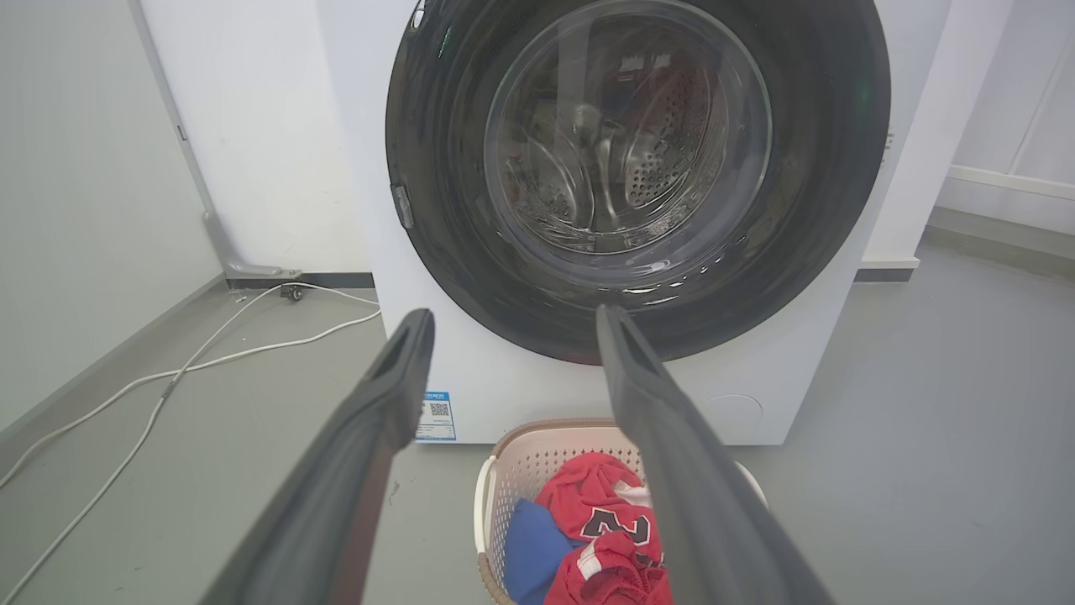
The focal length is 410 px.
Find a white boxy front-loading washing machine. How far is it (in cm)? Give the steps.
Position in the image: (617, 149)
Endpoints: (361, 222), (873, 222)
Span in pixels = 873 − 361 = 512 px
Real span ≈ 59.7 cm
Distance from the camera = focal length × real span / span in pixels = 410 × 59.7 / 512 = 47.8 cm
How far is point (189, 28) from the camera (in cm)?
88.8
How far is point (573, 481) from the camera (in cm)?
55.6
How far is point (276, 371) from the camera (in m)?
0.91
